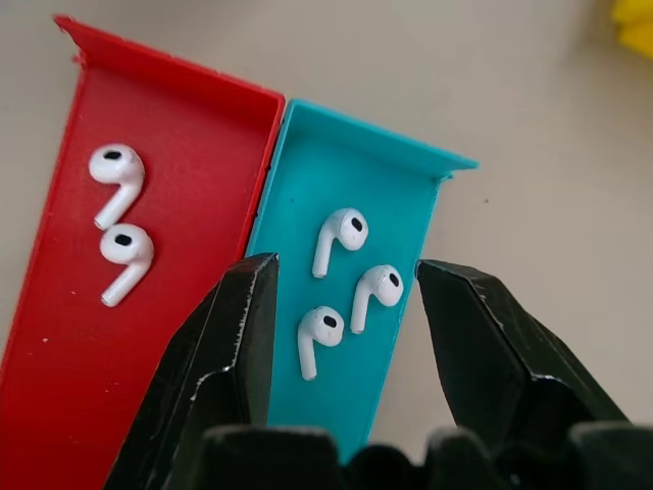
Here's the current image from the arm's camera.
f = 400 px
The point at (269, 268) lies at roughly 8.8 cm from the camera.
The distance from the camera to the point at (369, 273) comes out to 15.9 cm.
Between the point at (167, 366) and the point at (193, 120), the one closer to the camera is the point at (167, 366).
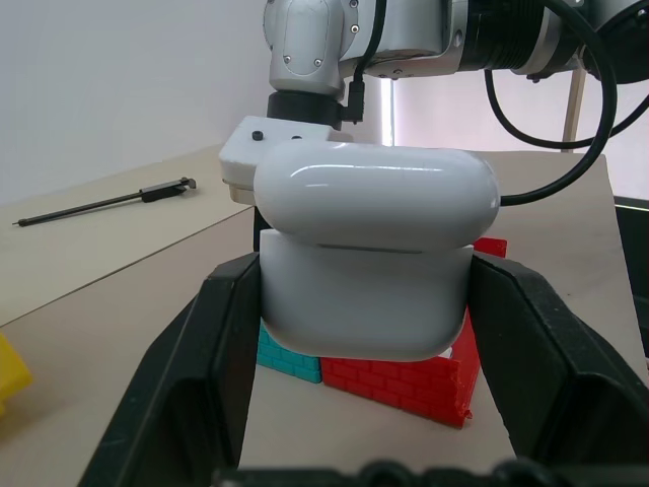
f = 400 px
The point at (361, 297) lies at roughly 9.1 cm from the camera.
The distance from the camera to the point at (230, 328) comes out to 7.0 cm.
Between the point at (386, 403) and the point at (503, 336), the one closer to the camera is the point at (503, 336).
